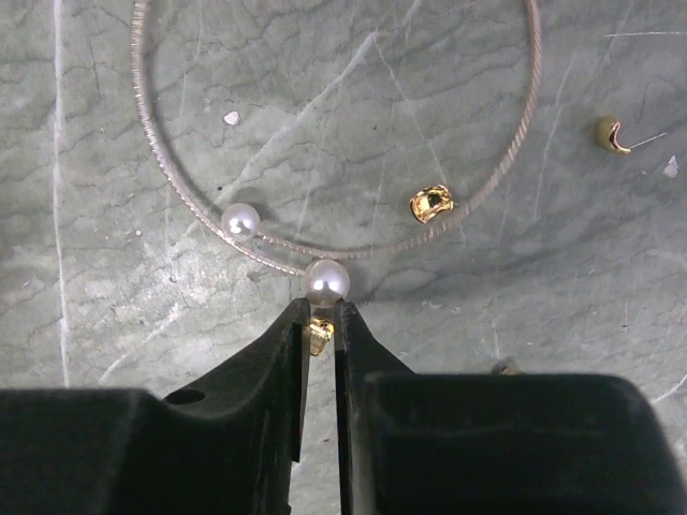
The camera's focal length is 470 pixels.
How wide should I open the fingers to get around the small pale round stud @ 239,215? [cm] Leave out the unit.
1.2
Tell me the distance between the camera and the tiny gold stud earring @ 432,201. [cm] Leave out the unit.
14.2
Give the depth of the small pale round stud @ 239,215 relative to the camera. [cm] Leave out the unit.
14.5
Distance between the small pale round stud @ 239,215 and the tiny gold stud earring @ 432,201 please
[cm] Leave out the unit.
5.9
